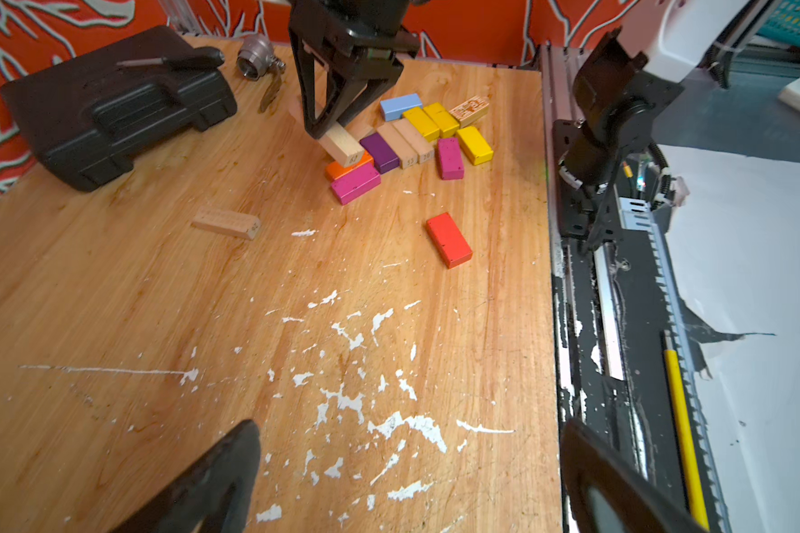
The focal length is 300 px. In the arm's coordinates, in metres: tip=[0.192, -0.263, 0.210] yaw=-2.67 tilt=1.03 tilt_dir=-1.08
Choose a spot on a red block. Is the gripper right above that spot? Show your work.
Red block: at (448, 239)
Going straight down, the gripper lands at: (416, 452)
Gap right in the picture ≈ 0.040 m
Gap up in the picture ≈ 0.197 m
Picture right, in the arm's axes = (cos(yaw), sin(yaw)) = (cos(-2.67), sin(-2.67)) = (-0.891, -0.454)
Picture up, in the arm's axes = (-sin(yaw), cos(yaw)) = (0.454, -0.891)
Move = gap right × picture right + gap up × picture up = 0.040 × (-0.891, -0.454) + 0.197 × (0.454, -0.891) = (0.054, -0.194) m
Target = tip + move = (0.192, -0.263) + (0.054, -0.194) = (0.246, -0.457) m
Distance to move = √(0.054² + (-0.194)²) = 0.201 m
Lined up (within 0.02 m)? 0.201 ≥ 0.02, so no
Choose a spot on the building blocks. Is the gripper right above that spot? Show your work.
Building blocks: at (411, 136)
Going straight down, the gripper lands at: (416, 452)
Gap right in the picture ≈ -0.003 m
Gap up in the picture ≈ 0.362 m
Picture right, in the arm's axes = (cos(yaw), sin(yaw)) = (cos(-2.67), sin(-2.67)) = (-0.891, -0.454)
Picture up, in the arm's axes = (-sin(yaw), cos(yaw)) = (0.454, -0.891)
Move = gap right × picture right + gap up × picture up = -0.003 × (-0.891, -0.454) + 0.362 × (0.454, -0.891) = (0.167, -0.321) m
Target = tip + move = (0.192, -0.263) + (0.167, -0.321) = (0.359, -0.584) m
Distance to move = √(0.167² + (-0.321)²) = 0.362 m
Lined up (within 0.02 m)? 0.362 ≥ 0.02, so no
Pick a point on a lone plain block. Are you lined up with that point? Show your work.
Lone plain block: at (226, 223)
Going straight down, the gripper lands at: (416, 452)
Gap right in the picture ≈ -0.225 m
Gap up in the picture ≈ 0.220 m
Picture right, in the arm's axes = (cos(yaw), sin(yaw)) = (cos(-2.67), sin(-2.67)) = (-0.891, -0.454)
Picture up, in the arm's axes = (-sin(yaw), cos(yaw)) = (0.454, -0.891)
Move = gap right × picture right + gap up × picture up = -0.225 × (-0.891, -0.454) + 0.220 × (0.454, -0.891) = (0.300, -0.094) m
Target = tip + move = (0.192, -0.263) + (0.300, -0.094) = (0.492, -0.357) m
Distance to move = √(0.300² + (-0.094)²) = 0.314 m
Lined up (within 0.02 m)? 0.314 ≥ 0.02, so no
